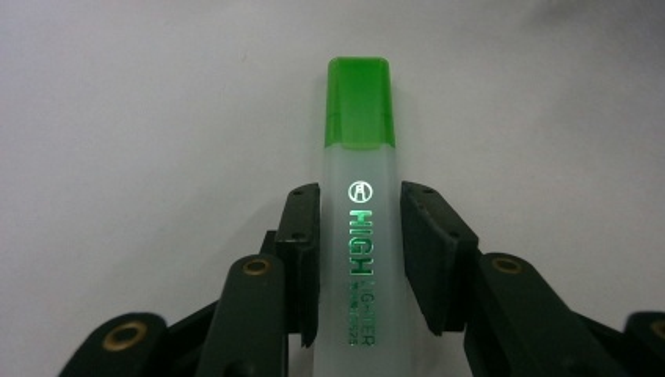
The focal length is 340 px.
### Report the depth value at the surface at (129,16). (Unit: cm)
about 17 centimetres

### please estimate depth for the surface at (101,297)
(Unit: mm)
about 107 millimetres

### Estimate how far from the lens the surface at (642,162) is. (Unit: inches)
about 5 inches

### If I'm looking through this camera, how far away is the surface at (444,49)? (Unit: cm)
about 15 centimetres

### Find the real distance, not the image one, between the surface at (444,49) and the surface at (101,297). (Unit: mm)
about 163 millimetres

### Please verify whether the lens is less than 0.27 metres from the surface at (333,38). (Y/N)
Y

